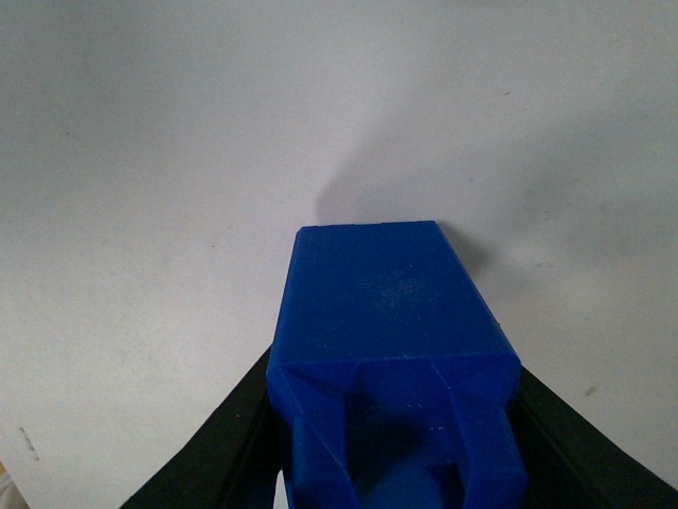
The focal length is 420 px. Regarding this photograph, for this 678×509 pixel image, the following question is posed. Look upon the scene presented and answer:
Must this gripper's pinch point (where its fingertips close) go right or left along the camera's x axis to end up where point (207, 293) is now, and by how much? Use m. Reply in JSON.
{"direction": "left", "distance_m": 0.057}

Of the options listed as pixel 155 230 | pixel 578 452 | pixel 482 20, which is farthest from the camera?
pixel 155 230

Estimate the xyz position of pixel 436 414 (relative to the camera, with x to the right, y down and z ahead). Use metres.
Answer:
(0.017, 0.027, 0.074)

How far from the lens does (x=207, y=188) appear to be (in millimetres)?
140

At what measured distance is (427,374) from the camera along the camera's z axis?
72 mm

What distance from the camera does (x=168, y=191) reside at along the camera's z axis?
14.0 centimetres

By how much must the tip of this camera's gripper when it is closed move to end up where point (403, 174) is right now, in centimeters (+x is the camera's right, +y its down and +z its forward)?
(1.3, -5.0, 3.8)

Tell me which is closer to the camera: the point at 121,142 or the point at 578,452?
the point at 578,452

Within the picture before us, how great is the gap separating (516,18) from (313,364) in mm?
117

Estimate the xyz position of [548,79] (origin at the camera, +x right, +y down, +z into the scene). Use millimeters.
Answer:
(65, -56, 130)

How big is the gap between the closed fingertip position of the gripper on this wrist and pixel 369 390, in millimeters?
28

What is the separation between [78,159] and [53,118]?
1.4 centimetres

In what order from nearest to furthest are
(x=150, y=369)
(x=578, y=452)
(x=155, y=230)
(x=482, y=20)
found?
(x=578, y=452)
(x=482, y=20)
(x=155, y=230)
(x=150, y=369)

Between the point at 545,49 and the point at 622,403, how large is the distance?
0.151 meters

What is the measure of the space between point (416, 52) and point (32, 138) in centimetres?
12.3

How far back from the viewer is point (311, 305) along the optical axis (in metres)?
0.087

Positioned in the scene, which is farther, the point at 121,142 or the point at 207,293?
the point at 207,293

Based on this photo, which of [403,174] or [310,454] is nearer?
[310,454]

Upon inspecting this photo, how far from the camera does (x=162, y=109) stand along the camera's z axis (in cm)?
13.0

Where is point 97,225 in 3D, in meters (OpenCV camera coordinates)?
(-0.083, -0.012, 0.143)

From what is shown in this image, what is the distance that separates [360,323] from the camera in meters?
0.081

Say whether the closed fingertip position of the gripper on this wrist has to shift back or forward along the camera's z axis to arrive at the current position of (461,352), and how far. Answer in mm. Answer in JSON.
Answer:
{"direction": "back", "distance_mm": 28}

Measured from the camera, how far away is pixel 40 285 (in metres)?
0.151

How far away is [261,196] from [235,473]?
96 mm

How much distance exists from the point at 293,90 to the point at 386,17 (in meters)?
0.034

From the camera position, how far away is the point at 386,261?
10.5 cm

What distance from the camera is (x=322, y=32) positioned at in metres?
0.123
